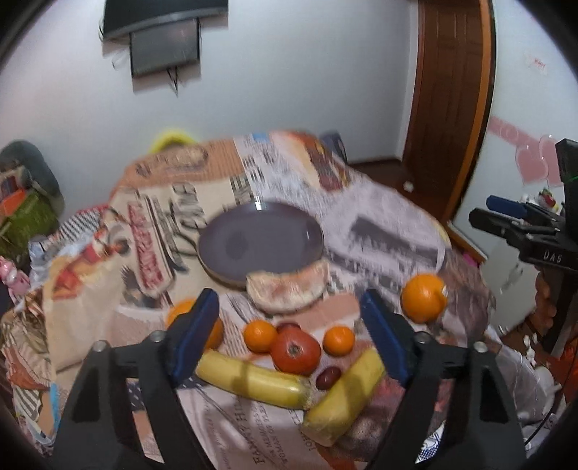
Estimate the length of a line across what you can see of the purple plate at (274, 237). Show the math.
True span: about 19.5 cm
Edge pixels: (199, 259), (317, 222)
Span in pixels = sqrt((317 - 199)^2 + (259 - 222)^2) = 124 px
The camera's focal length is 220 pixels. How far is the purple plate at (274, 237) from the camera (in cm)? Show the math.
Depth = focal length * true span / span in pixels = 220 * 19.5 / 124 = 34.6 cm
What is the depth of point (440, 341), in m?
0.204
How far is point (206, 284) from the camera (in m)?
0.285
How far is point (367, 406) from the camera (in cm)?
15.9
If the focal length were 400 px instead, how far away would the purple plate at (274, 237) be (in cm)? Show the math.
Depth = focal length * true span / span in pixels = 400 * 19.5 / 124 = 62.9 cm
